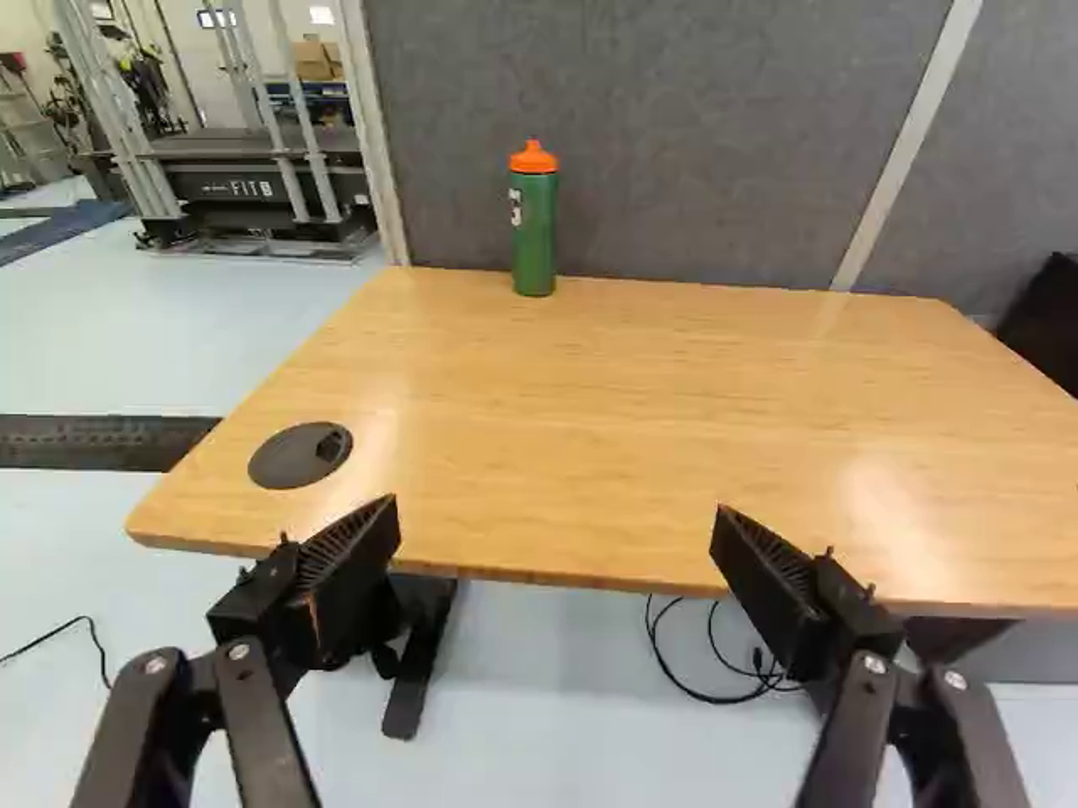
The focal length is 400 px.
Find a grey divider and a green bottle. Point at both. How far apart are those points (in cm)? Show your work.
Grey divider: at (720, 130), depth ≈ 63.0 cm
Green bottle: at (533, 192), depth ≈ 58.7 cm
Difference across the image ≈ 31.9 cm
Depth difference = 63.0 - 58.7 = 4.3 cm
Straight-line distance = sqrt(difference across the image^2 + depth difference^2) = sqrt(31.9^2 + 4.3^2) = 32.2 cm
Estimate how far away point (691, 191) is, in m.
0.687
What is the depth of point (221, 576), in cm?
100.9
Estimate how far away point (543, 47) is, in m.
0.580
